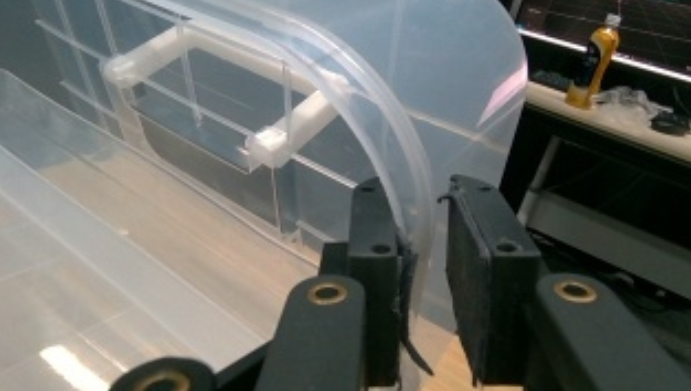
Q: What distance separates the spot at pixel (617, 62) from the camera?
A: 4 ft
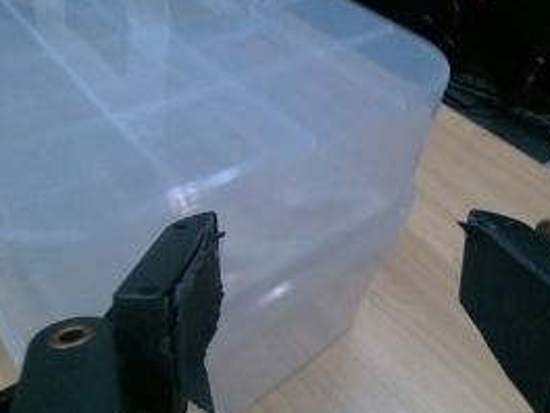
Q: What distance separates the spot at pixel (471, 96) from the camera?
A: 6 ft
